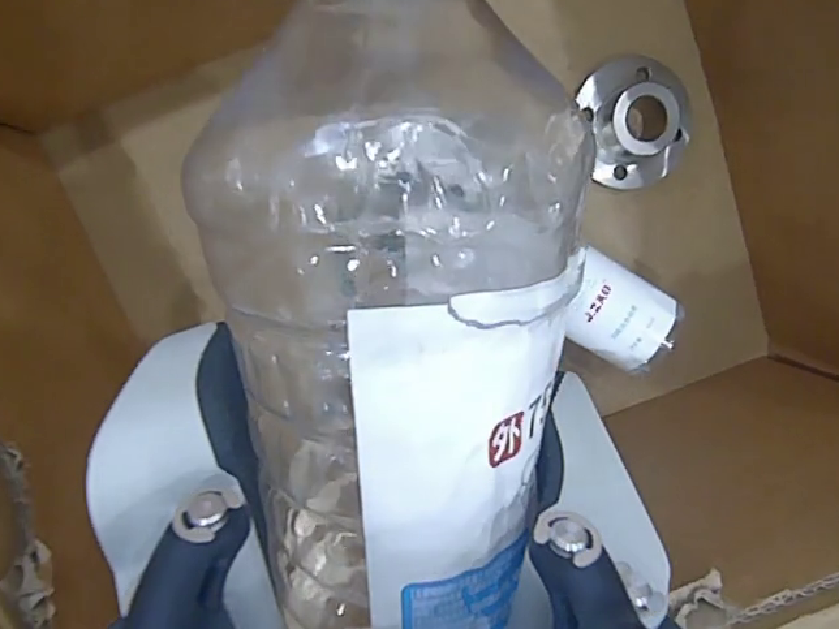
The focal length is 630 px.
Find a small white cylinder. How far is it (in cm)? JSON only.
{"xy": [625, 322], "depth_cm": 26.2}
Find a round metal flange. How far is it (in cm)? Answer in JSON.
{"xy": [629, 124], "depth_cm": 27.0}
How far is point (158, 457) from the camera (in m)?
0.106
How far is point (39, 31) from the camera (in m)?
0.182
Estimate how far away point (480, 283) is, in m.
0.085
